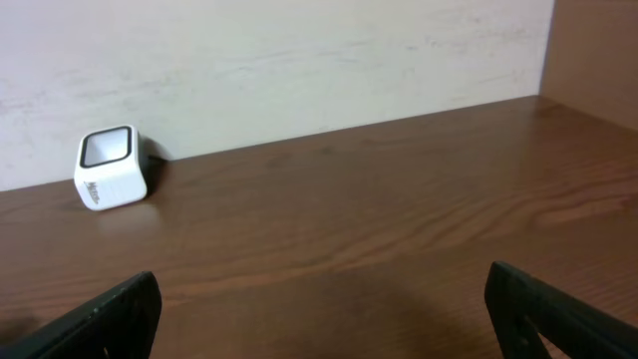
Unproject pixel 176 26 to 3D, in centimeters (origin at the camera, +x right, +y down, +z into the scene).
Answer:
(-20.9, -22.8, 48.2)

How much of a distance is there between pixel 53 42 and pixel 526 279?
63.1 cm

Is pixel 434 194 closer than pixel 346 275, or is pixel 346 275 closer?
pixel 346 275

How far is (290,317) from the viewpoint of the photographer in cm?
28.2

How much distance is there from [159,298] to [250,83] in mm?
486

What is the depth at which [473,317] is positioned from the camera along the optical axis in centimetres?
25.9

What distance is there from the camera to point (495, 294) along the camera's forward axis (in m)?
0.092

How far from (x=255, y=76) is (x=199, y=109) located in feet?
0.364

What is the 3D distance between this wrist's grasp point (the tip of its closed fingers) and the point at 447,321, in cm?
21.2

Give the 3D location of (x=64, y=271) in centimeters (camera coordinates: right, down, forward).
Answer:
(-29.1, 10.8, 37.0)

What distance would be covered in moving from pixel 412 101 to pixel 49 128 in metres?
0.623

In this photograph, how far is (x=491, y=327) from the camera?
250 millimetres

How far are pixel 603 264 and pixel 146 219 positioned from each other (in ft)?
1.675

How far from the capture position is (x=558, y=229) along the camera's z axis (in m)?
0.326

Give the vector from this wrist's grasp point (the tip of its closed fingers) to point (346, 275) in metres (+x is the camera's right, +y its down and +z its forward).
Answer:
(0.030, 0.059, 0.218)

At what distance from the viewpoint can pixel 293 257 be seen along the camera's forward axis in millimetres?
343

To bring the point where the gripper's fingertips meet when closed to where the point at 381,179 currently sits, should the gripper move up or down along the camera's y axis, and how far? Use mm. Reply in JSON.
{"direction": "up", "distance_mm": 34}

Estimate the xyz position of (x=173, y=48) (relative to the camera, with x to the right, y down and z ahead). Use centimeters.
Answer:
(-22.0, -20.1, 49.7)

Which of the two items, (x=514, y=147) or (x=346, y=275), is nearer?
(x=346, y=275)

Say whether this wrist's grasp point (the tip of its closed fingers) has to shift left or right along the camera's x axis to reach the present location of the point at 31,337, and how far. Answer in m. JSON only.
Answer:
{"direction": "left", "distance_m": 0.053}

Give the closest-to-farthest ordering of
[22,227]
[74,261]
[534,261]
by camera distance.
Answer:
[534,261], [74,261], [22,227]

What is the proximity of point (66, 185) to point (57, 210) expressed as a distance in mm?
89

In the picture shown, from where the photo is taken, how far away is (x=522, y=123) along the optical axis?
0.534 m

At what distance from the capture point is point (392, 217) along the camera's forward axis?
37.6cm

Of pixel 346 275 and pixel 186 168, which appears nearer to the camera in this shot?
pixel 346 275

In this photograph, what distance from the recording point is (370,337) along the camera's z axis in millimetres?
257

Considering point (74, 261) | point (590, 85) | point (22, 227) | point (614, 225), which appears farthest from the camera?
point (590, 85)
